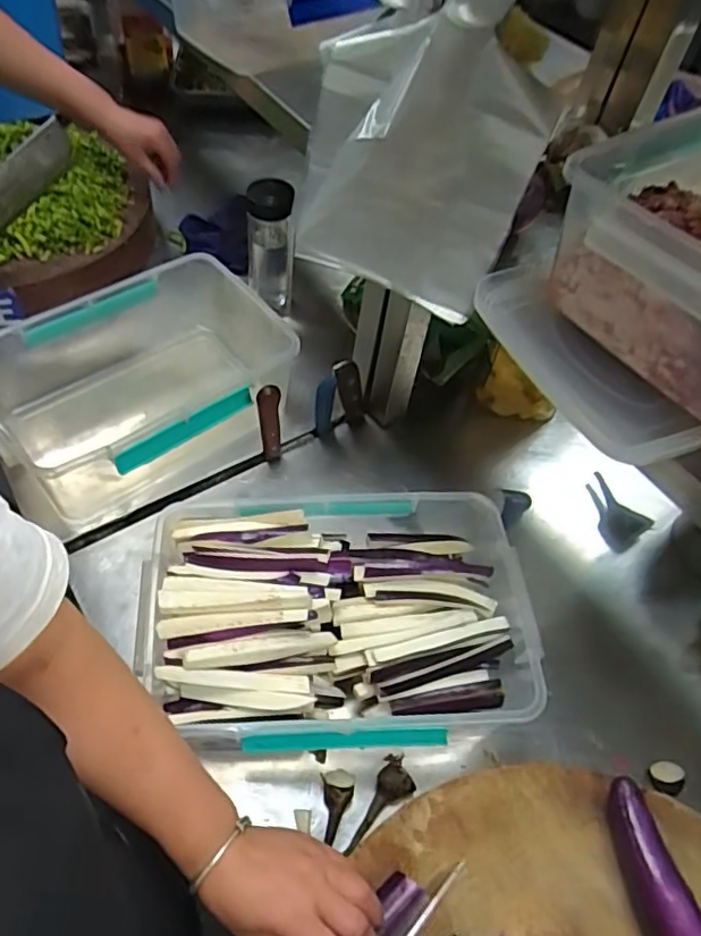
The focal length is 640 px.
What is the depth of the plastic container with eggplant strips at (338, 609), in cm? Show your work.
Edges: (136, 637), (535, 617)
Physical size ~ 42.0 cm
Apparent size = sqrt((535 - 136)**2 + (637 - 617)**2) = 400 px
Distance = focal length * physical size / apparent size = 640 * 42.0 / 400 = 67.2 cm
